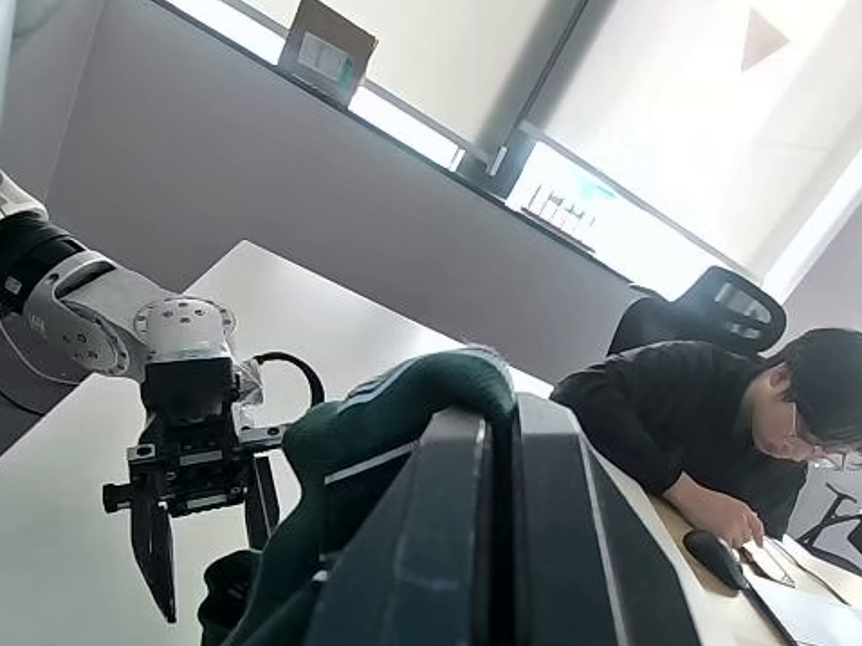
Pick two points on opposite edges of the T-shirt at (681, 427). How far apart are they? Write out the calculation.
True size ≈ 31.0 cm
Opposite edges: (658, 494), (710, 345)
Size in the image = √((710 − 658)² + (494 − 345)²) = 158 px
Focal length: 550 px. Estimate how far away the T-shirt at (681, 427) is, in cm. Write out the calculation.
Distance = focal length × true size / size in the image = 550 × 31.0 / 158 = 107.9 cm
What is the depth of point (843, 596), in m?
0.973
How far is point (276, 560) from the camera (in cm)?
11.5
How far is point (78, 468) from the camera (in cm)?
39.6
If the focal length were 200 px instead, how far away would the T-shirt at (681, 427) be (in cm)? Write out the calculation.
Distance = focal length × true size / size in the image = 200 × 31.0 / 158 = 39.2 cm
